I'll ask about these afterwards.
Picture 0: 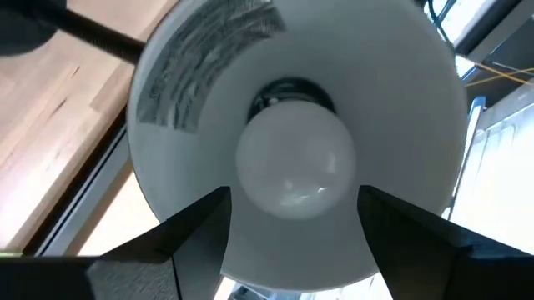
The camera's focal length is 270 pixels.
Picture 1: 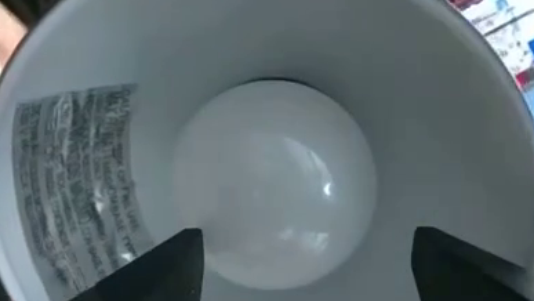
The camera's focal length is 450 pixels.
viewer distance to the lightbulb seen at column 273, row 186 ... 137 millimetres
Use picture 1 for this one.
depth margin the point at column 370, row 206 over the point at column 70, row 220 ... 21 millimetres
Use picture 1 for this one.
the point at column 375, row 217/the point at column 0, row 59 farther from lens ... The point at column 0, row 59
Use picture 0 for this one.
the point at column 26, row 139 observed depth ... 313 millimetres
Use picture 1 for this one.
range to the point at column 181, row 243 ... 94 millimetres
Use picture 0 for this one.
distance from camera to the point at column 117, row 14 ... 357 millimetres
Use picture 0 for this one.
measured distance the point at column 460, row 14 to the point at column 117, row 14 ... 3824 millimetres
